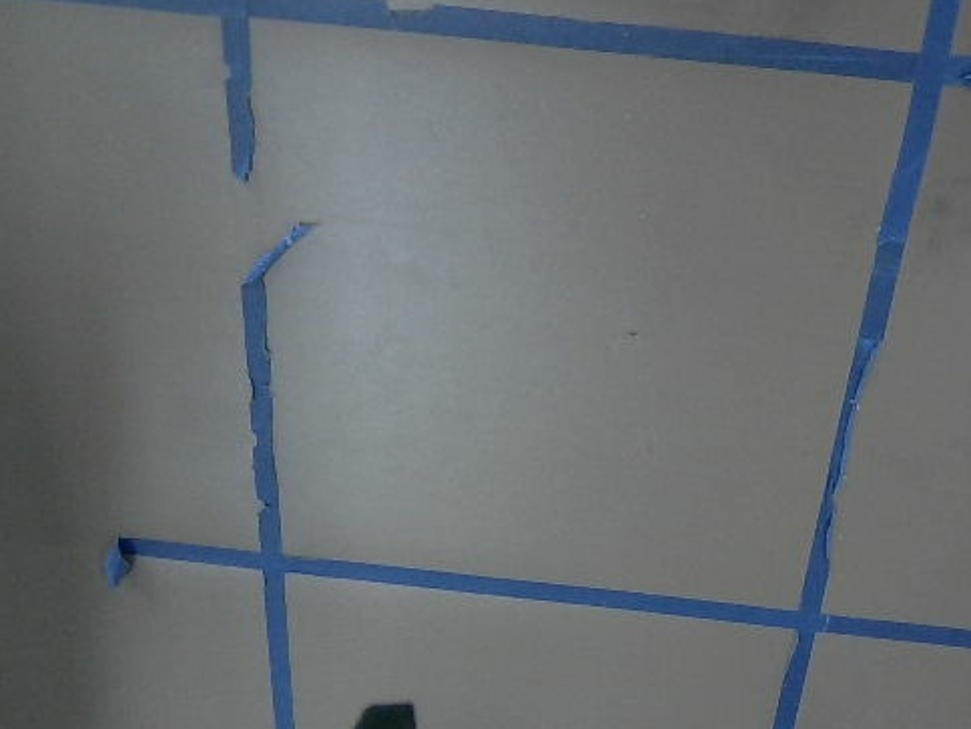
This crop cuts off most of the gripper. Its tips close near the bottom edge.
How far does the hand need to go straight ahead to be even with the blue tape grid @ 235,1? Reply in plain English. The blue tape grid @ 235,1: 18.0 cm.
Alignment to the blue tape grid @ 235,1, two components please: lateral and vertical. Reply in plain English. Go 15.0 cm to the left and 17.3 cm up.
